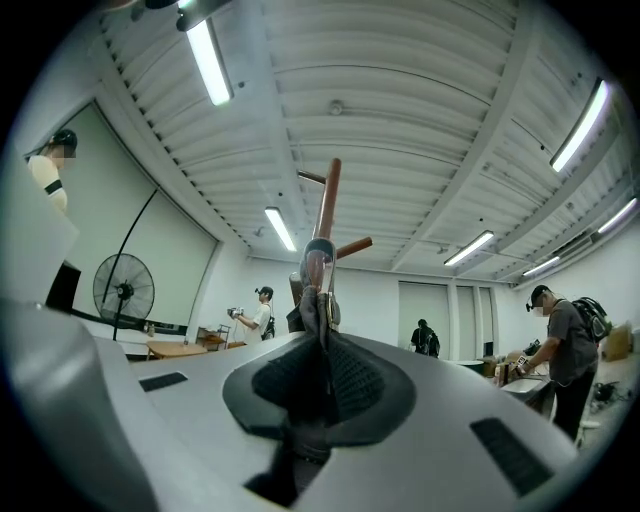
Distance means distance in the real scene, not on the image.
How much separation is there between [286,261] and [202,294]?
110.06 inches

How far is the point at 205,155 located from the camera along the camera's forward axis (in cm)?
197.6

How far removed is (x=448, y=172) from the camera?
5.483 feet

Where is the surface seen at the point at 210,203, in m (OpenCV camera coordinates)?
(-2.762, -1.327, 3.199)

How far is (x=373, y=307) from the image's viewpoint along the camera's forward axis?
4401mm

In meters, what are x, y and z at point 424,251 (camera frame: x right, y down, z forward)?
(2.817, -0.129, 3.630)

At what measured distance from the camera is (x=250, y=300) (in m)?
4.64

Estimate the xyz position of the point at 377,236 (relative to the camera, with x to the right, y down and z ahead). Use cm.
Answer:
(137.5, -47.7, 350.4)

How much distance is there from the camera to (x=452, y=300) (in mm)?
4103

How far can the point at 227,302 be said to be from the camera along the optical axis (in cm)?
441.2

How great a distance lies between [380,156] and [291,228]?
258.1 centimetres

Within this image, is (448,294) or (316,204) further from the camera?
(448,294)

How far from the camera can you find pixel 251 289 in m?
4.78

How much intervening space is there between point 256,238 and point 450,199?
4.84 m

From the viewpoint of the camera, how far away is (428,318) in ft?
13.54

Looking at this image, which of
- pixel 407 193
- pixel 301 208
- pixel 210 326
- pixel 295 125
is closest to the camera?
pixel 295 125

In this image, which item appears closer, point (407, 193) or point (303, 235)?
point (407, 193)

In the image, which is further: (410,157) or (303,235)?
(303,235)

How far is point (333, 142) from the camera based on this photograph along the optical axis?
1.72m

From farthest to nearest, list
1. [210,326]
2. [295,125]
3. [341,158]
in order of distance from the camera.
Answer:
1. [210,326]
2. [341,158]
3. [295,125]

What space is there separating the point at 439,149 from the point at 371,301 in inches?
163.35

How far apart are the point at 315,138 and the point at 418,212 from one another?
224.3 cm

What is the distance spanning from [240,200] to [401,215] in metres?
3.41
